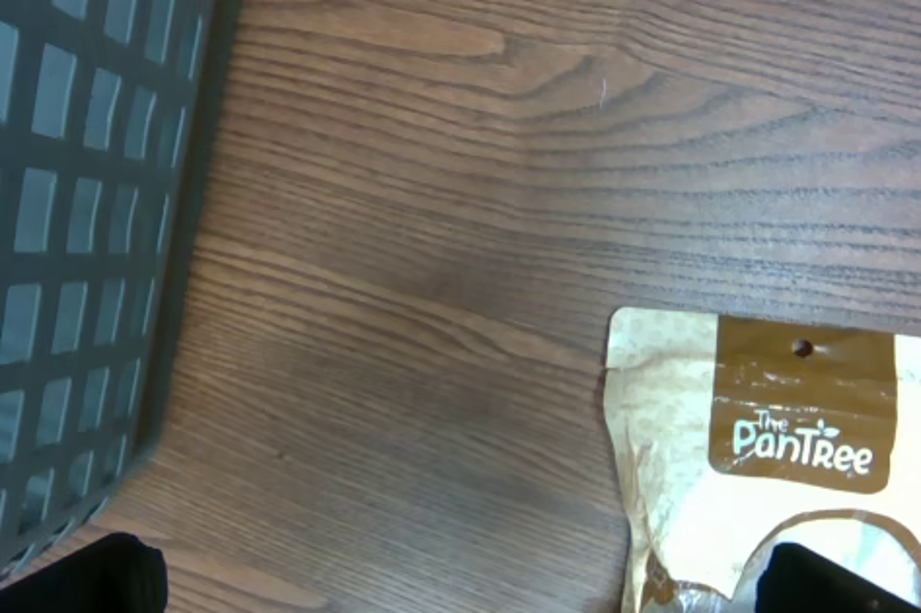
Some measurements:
1. My fingers vs the packet located at column 809, row 434: how far apart, left to right?
A. right by 139 millimeters
B. left by 139 millimeters
A. right by 139 millimeters
2. If we only count the gripper's forward direction, how far is the packet located at column 809, row 434 from the fingertips?
A. 136 millimeters
B. 231 millimeters
C. 393 millimeters
A. 136 millimeters
